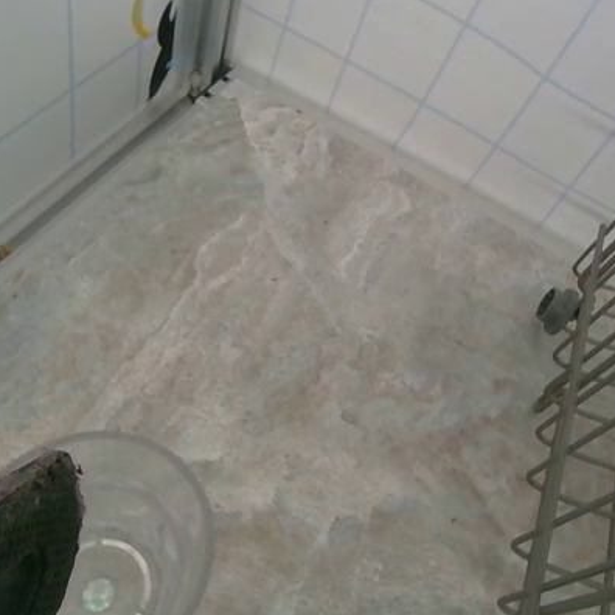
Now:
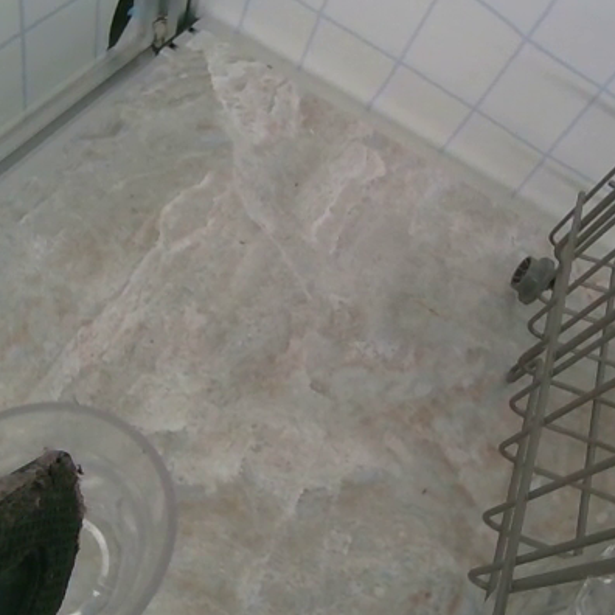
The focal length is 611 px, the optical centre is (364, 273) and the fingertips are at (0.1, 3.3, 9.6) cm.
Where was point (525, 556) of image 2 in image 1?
[550, 583]
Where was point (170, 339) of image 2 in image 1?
[207, 372]
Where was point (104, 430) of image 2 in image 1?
[146, 458]
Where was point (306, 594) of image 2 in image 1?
out of view
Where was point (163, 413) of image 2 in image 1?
[201, 443]
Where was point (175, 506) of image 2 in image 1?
[213, 532]
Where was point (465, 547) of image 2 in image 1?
[495, 576]
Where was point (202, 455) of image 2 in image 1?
[238, 484]
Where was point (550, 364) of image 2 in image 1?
[574, 392]
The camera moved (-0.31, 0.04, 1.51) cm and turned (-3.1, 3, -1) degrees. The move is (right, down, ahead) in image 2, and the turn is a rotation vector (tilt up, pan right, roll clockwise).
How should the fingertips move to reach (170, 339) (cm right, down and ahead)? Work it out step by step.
Match in image 1: (207, 372)
Lens distortion: small
With the camera's turn undone = (207, 372) rotated by (3.1, -3, 1) degrees = (172, 337)
Disparity in x = 172 - 170 = 2 px, too small to triangulate
Depth by eye ~ 33.5 cm
Right of the camera = (x - centre x) * depth / focal length = (170 - 364) * 33.5 / 611 = -10.6 cm
Down from the camera = (y - centre y) * depth / focal length = (339 - 273) * 33.5 / 611 = 3.6 cm
From the fingertips = (right, down, depth) - fingertips = (-10.6, 3.6, 33.5) - (0.1, 3.3, 9.6) = (-10.7, 0.3, 23.9) cm
Between the fingers? no
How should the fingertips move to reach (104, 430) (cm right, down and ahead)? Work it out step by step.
Match in image 1: (146, 458)
Lens distortion: small
With the camera's turn undone = (146, 458) rotated by (3.1, -3, 1) degrees = (110, 422)
Disparity in y = 422 - 430 = -8 px, too small to triangulate
Depth by eye ~ 22.0 cm
Right of the camera = (x - centre x) * depth / focal length = (104 - 364) * 22.0 / 611 = -9.4 cm
Down from the camera = (y - centre y) * depth / focal length = (430 - 273) * 22.0 / 611 = 5.7 cm
From the fingertips = (right, down, depth) - fingertips = (-9.4, 5.7, 22.0) - (0.1, 3.3, 9.6) = (-9.5, 2.4, 12.4) cm
Between the fingers? no
